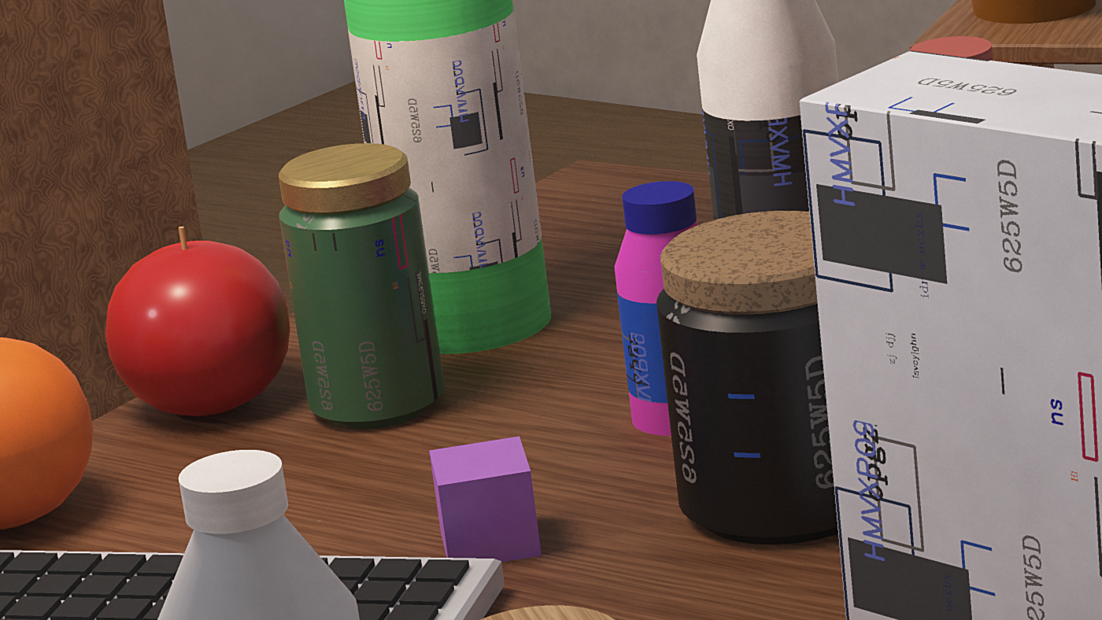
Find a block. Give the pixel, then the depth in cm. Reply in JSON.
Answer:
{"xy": [486, 500], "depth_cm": 114.9}

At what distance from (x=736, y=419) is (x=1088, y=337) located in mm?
202

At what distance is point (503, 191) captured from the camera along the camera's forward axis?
135.9cm

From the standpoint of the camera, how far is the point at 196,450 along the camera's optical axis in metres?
1.303

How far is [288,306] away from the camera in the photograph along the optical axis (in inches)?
157.20

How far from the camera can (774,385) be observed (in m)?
1.115

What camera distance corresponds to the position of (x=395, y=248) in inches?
50.21

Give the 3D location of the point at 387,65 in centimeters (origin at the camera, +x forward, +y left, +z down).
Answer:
(133.5, 7.3, -10.9)

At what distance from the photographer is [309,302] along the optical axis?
1284mm

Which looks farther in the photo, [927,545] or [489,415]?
[489,415]

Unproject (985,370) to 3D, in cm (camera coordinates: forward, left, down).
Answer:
(98.7, -14.4, 2.0)

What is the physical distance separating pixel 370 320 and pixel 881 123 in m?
0.357

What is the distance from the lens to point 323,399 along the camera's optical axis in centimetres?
130.1

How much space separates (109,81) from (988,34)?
74.2 cm

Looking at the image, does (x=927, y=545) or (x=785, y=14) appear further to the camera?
(x=785, y=14)

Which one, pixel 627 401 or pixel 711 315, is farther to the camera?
pixel 627 401

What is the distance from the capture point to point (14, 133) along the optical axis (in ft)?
5.617

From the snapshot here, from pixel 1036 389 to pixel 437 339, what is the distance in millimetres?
397
